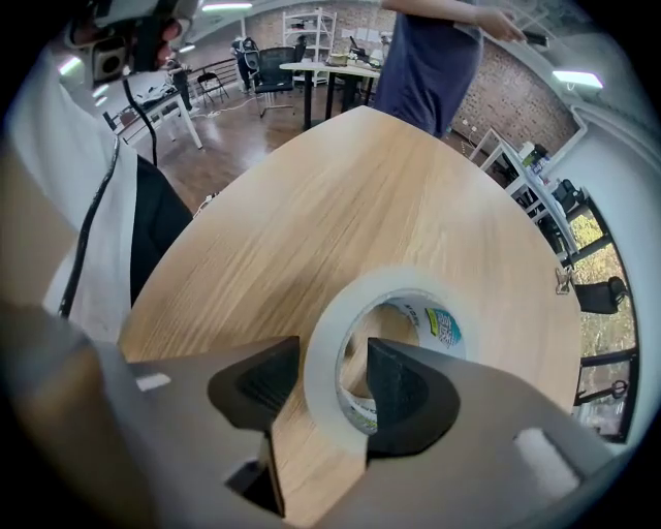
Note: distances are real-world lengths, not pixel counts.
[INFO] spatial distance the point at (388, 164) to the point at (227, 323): 277 millimetres
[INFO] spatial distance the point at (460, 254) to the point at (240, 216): 263 millimetres
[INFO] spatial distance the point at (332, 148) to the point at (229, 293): 230 millimetres
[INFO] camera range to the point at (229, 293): 120 millimetres
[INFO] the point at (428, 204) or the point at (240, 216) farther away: the point at (428, 204)
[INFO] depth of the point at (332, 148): 202 millimetres
